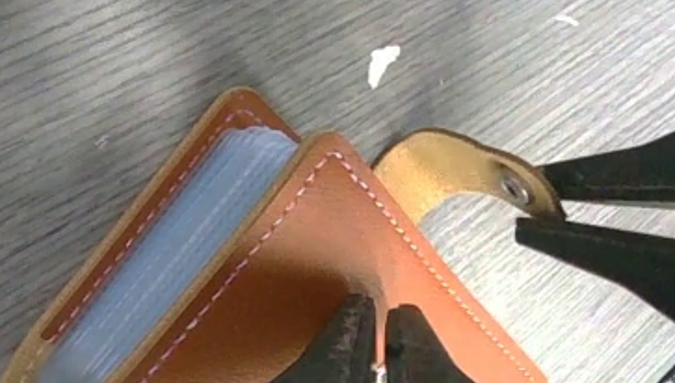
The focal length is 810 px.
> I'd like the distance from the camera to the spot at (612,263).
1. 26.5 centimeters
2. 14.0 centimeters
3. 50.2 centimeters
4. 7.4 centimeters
2
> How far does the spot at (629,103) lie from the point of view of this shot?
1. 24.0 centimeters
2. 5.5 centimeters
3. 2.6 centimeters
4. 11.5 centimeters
1
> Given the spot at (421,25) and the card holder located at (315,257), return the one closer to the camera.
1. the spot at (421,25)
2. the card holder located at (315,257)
2
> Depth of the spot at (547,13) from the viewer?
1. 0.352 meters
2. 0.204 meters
2
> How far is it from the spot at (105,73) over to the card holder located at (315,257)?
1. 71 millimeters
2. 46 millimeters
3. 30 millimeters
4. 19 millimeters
2
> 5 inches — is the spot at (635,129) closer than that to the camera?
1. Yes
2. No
2
